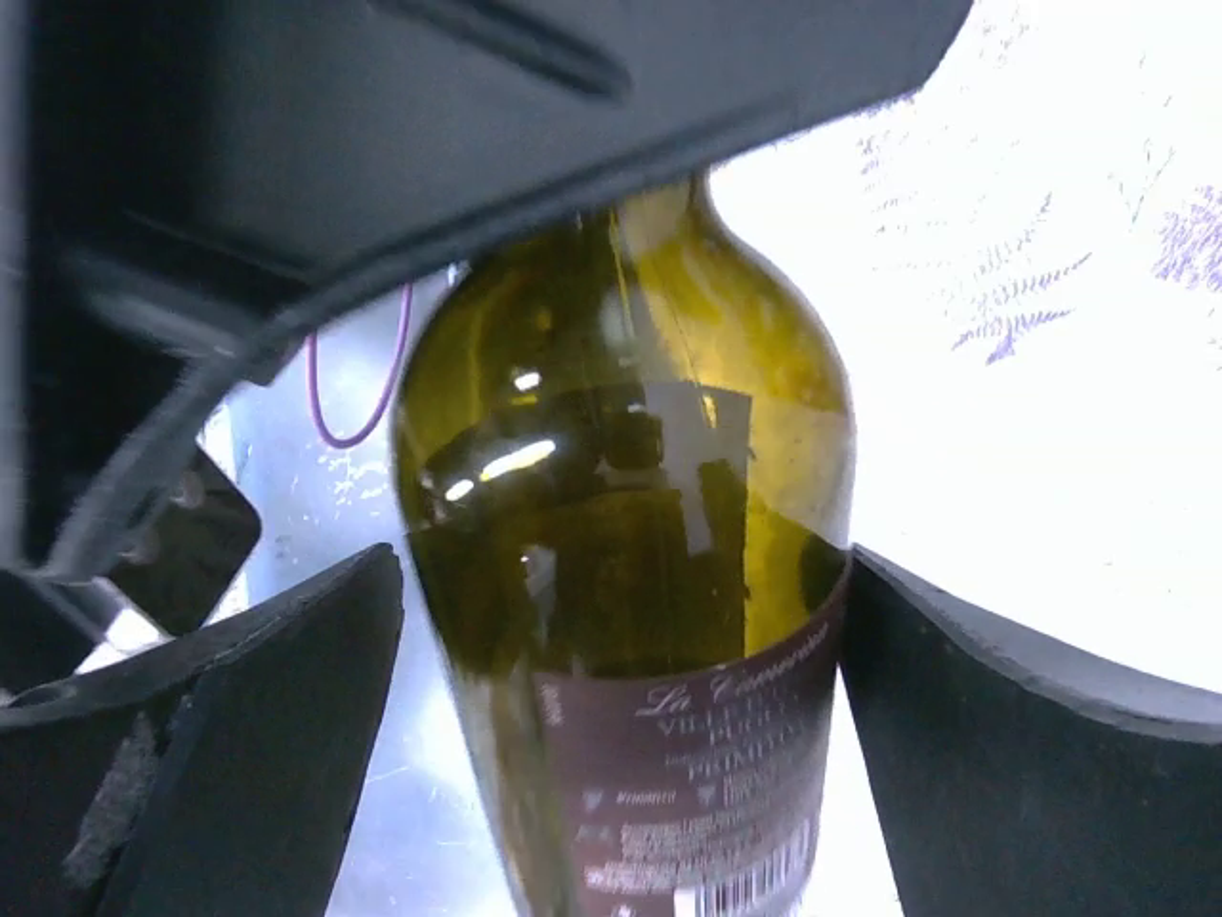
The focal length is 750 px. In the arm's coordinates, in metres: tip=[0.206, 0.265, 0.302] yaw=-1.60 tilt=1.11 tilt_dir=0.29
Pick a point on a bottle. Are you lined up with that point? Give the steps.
Bottle: at (625, 434)
Where the gripper would land, going straight down: (914, 568)
Offset right in the picture: about 0.036 m (measured parallel to the ground, though from here the point appears left of the landing spot)
Offset up in the picture: about 0.014 m
Picture right, in the arm's axes = (cos(yaw), sin(yaw)) = (cos(-1.60), sin(-1.60)) = (-0.029, -1.000)
Picture up, in the arm's axes = (-sin(yaw), cos(yaw)) = (1.000, -0.029)
Move = offset right * picture right + offset up * picture up = 0.036 * (-0.029, -1.000) + 0.014 * (1.000, -0.029) = (0.013, -0.036) m
Target = tip + move = (0.206, 0.265) + (0.013, -0.036) = (0.219, 0.229) m
Distance to move = sqrt(0.013^2 + (-0.036)^2) = 0.038 m
Lined up (within 0.02 m)? 0.038 >= 0.02, so no
